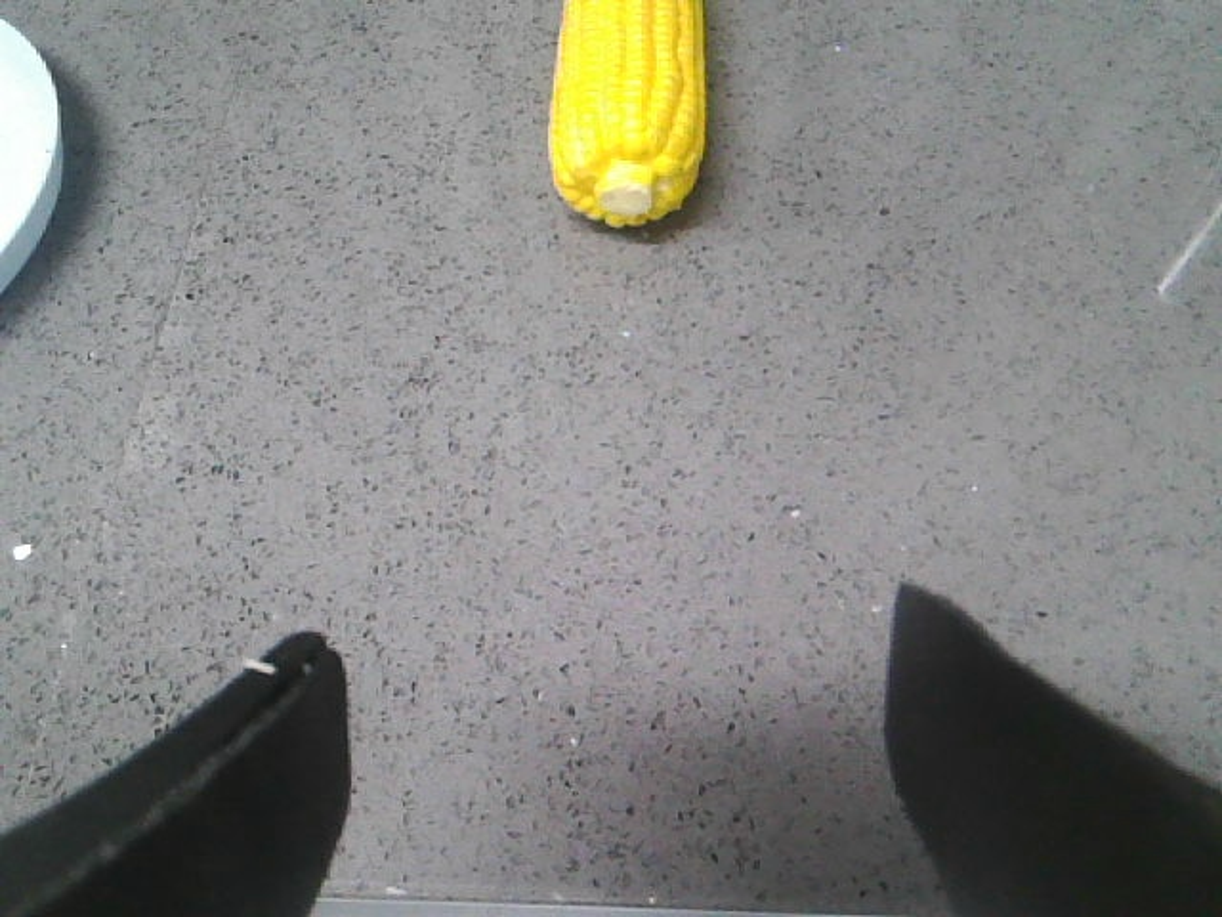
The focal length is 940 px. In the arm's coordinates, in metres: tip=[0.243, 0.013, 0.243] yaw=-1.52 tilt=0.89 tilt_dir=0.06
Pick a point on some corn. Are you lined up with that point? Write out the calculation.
Corn: pixel (625, 138)
Going straight down, the gripper lands at: (640, 841)
Gap right in the image ~ 0.003 m
Gap up in the image ~ 0.192 m
Image right, in the arm's axes = (cos(yaw), sin(yaw)) = (cos(-1.52), sin(-1.52)) = (0.051, -0.999)
Image up, in the arm's axes = (-sin(yaw), cos(yaw)) = (0.999, 0.051)
Move = gap right * image right + gap up * image up = 0.003 * (0.051, -0.999) + 0.192 * (0.999, 0.051) = (0.192, 0.007) m
Target = tip + move = (0.243, 0.013) + (0.192, 0.007) = (0.435, 0.020) m
Length of the move = sqrt(0.192**2 + 0.007**2) = 0.192 m
Lined up (within 0.02 m)? 0.192 >= 0.02, so no
